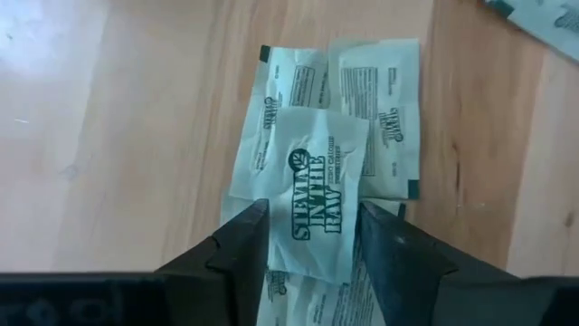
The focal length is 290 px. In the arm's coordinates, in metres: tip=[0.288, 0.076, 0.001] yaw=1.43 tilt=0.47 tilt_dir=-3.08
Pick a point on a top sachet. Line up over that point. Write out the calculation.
Top sachet: pixel (308, 226)
Where the gripper would land: (318, 216)
Offset right in the image ≈ -0.004 m
Offset up in the image ≈ -0.004 m
Image right, in the arm's axes = (cos(yaw), sin(yaw)) = (cos(1.43), sin(1.43)) = (0.140, 0.990)
Image up, in the arm's axes = (-sin(yaw), cos(yaw)) = (-0.990, 0.140)
Move = offset right × image right + offset up × image up = -0.004 × (0.140, 0.990) + (-0.004) × (-0.990, 0.140) = (0.003, -0.005) m
Target = tip + move = (0.288, 0.076) + (0.003, -0.005) = (0.291, 0.071) m
Length of the move = √(0.003² + (-0.005)²) = 0.006 m
Lined up already (within 0.02 m)? 0.006 < 0.02, so yes
